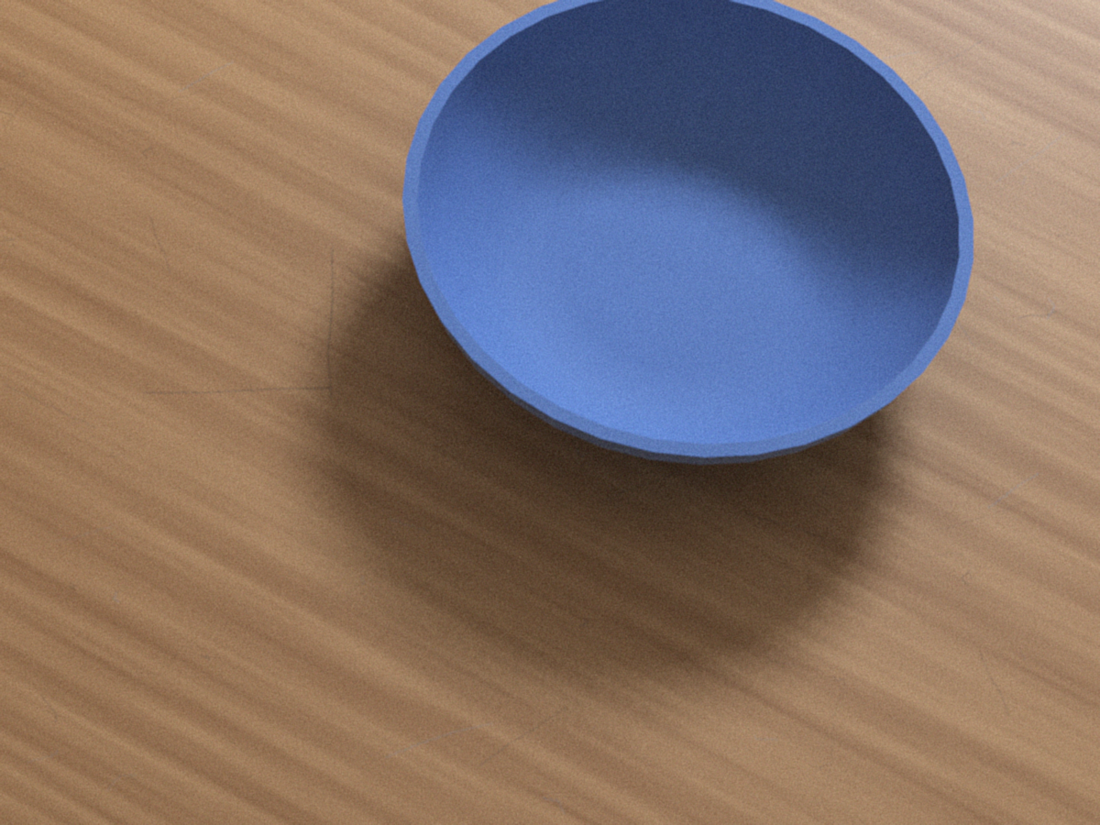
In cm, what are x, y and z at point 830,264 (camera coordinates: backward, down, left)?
(-69.1, -3.1, -5.9)

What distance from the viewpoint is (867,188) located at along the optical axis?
0.693 meters

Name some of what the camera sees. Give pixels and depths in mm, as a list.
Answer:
- bowl [687,225]: 694 mm

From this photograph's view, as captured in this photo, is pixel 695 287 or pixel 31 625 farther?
pixel 695 287

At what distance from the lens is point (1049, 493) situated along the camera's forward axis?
2.205 feet

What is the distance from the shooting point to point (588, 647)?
0.643 meters

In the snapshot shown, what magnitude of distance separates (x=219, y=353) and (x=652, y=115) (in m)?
0.109

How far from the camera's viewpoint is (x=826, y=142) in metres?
0.699

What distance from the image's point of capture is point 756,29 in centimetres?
69.8

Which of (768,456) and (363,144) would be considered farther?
(363,144)

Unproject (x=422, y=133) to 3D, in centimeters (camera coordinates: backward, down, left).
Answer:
(-66.9, -5.7, 2.6)

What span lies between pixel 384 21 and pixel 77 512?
0.140 m

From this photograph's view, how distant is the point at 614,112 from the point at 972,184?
80mm

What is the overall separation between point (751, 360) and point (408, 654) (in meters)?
0.098

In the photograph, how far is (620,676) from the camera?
0.641m

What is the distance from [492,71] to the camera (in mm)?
685

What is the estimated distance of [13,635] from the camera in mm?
633
